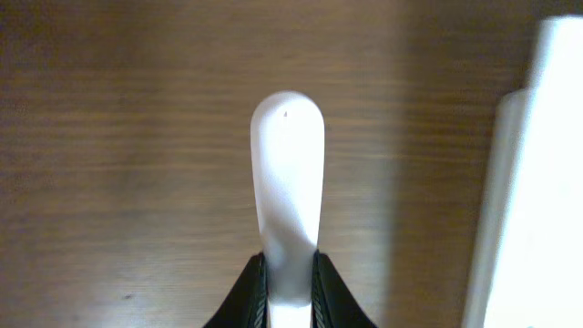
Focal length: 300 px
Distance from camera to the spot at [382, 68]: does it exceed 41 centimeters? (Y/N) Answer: N
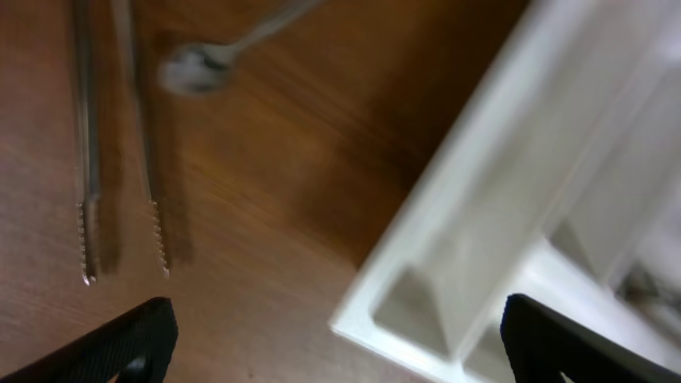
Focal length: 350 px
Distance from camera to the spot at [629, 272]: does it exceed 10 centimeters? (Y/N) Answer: Y
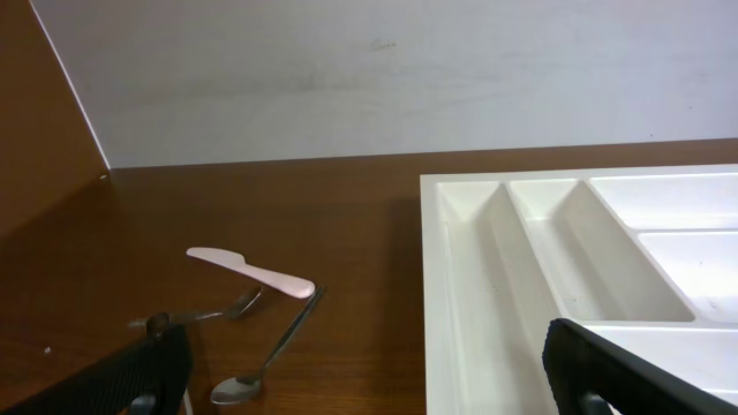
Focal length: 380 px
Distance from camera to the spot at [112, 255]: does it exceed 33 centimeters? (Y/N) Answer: Y
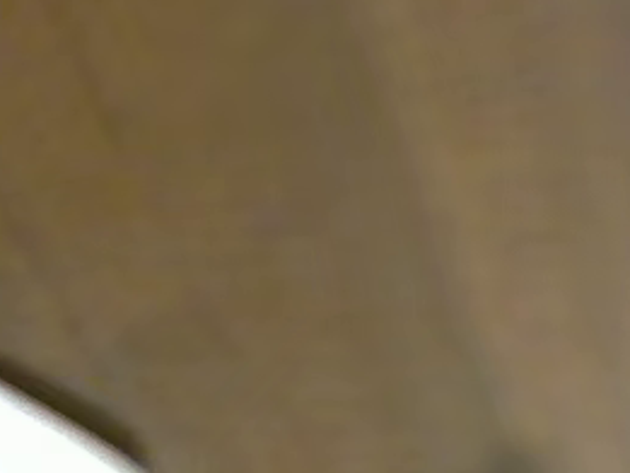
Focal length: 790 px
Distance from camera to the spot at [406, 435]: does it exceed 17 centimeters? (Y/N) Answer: Y
